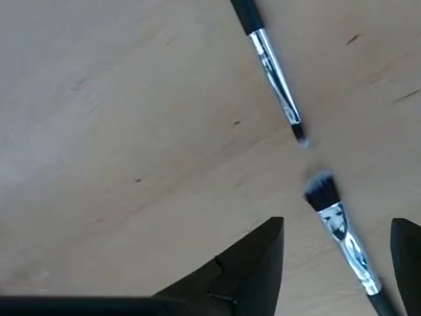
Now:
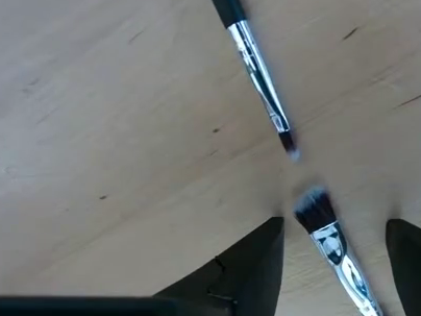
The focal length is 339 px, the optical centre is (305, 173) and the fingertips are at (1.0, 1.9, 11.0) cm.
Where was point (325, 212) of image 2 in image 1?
[330, 194]
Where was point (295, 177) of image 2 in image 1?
[305, 162]
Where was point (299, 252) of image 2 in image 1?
[308, 230]
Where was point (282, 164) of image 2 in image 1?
[294, 150]
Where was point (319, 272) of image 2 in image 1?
[326, 247]
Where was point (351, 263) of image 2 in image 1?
[353, 239]
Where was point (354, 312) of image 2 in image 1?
[357, 284]
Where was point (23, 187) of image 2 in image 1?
[71, 171]
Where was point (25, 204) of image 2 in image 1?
[74, 186]
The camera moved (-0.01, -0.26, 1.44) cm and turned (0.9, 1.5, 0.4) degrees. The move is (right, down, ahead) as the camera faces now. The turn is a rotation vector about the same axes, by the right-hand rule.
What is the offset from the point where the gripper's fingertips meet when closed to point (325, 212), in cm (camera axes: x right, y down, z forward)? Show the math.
Match in image 1: (330, 194)
Lens distortion: small
Corrected for the turn = (330, 194) rotated by (-0.9, -1.5, -0.4) degrees = (321, 199)
Shift in y = 199 − 212 = -13 px
Pixels from centre = 199 − 173 = 26 px
Depth = (focal length × move down − pixels from centre × move ahead) / shift = (339 × (-0.26) − 26 × 1.44) / (-13) = (-88.14 − 37.44) / (-13) = -125.58 / (-13) = 9.7 cm
Right of the camera = (x − centre x) × depth / focal length = (325 − 305) × 9.7 / 339 = 0.6 cm
Down from the camera = (y − centre y) × depth / focal length = (212 − 173) × 9.7 / 339 = 1.1 cm
From the fingertips = (right, down, depth) − fingertips = (0.6, 1.1, 9.7) − (1.0, 1.9, 11.0) = (-0.4, -0.8, -1.3) cm
Would the fingertips close on that exact spot? maybe
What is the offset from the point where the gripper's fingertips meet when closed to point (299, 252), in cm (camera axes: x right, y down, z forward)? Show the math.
Match in image 1: (308, 230)
Lens distortion: small
Corrected for the turn = (308, 230) rotated by (-0.9, -1.5, -0.4) degrees = (300, 236)
Shift in y = 236 − 252 = -16 px
Pixels from centre = 236 − 173 = 63 px
Depth = (focal length × move down − pixels from centre × move ahead) / shift = (339 × (-0.26) − 63 × 1.44) / (-16) = (-88.14 − 90.72) / (-16) = -178.86 / (-16) = 11.2 cm
Right of the camera = (x − centre x) × depth / focal length = (299 − 305) × 11.2 / 339 = -0.2 cm
Down from the camera = (y − centre y) × depth / focal length = (252 − 173) × 11.2 / 339 = 2.6 cm
From the fingertips = (right, down, depth) − fingertips = (-0.2, 2.6, 11.2) − (1.0, 1.9, 11.0) = (-1.2, 0.7, 0.2) cm
Would the fingertips close on that exact spot? yes
